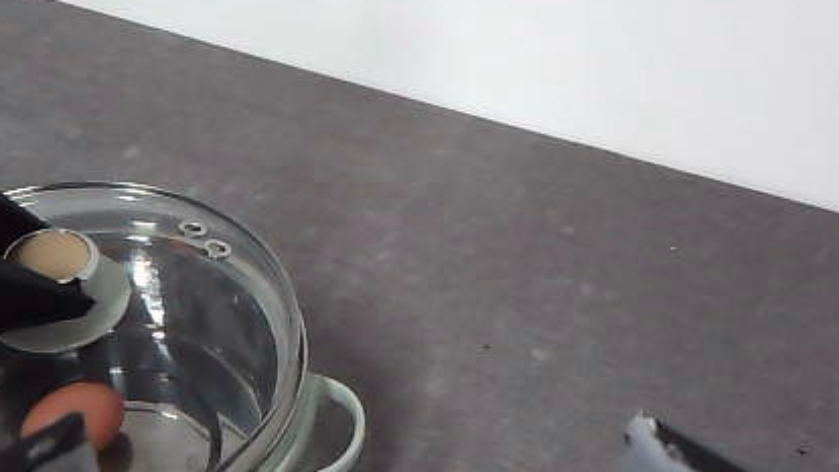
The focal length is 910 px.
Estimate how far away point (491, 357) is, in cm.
68.0
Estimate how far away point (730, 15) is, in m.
0.75
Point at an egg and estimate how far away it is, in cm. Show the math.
Position in the image: (100, 406)
Endpoints: (33, 405), (121, 419)
Apparent span = sqrt((121 - 33)^2 + (419 - 405)^2) = 89 px
Real span: about 5.0 cm
Depth = focal length * real span / apparent span = 910 * 5.0 / 89 = 51.1 cm
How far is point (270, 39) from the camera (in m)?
0.95
